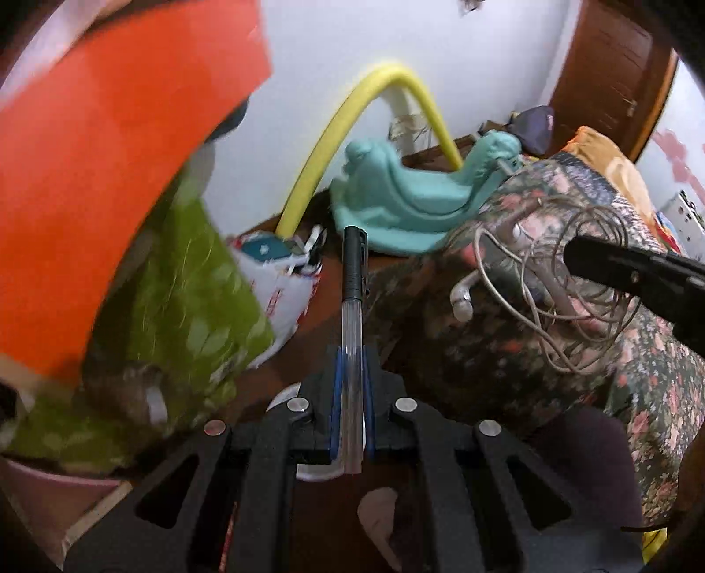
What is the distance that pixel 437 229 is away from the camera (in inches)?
32.92

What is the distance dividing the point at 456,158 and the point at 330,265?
0.753 metres

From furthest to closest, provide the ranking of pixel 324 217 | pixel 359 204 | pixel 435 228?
pixel 324 217
pixel 435 228
pixel 359 204

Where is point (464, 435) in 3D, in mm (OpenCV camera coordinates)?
(32, 44, 65)

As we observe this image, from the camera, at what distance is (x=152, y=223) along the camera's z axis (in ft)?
0.420

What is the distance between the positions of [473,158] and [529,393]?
2.294ft

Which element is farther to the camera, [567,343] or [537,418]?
[537,418]

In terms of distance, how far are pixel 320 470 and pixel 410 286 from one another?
1.267 ft

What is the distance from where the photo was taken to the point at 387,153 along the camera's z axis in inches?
25.32

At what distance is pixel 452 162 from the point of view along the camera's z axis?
106.0cm

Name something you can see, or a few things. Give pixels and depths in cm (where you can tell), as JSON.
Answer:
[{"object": "black cap", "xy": [353, 282], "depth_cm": 14.3}, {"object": "yellow foam tube", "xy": [352, 115], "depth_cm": 68.4}, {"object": "floral blanket", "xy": [506, 352], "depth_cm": 29.1}, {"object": "teal plastic rocking toy", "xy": [409, 198], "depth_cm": 74.4}, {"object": "orange board", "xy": [110, 167]}]

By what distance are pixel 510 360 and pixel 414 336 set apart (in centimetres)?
16.8

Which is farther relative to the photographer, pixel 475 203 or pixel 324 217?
pixel 324 217

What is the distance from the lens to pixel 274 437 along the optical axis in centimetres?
6.2

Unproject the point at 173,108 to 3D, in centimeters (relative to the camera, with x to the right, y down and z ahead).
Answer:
(-8.8, -8.6, 9.0)

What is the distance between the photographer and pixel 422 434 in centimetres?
6.4

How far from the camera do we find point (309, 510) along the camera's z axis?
47.4 centimetres

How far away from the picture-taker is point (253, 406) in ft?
1.970
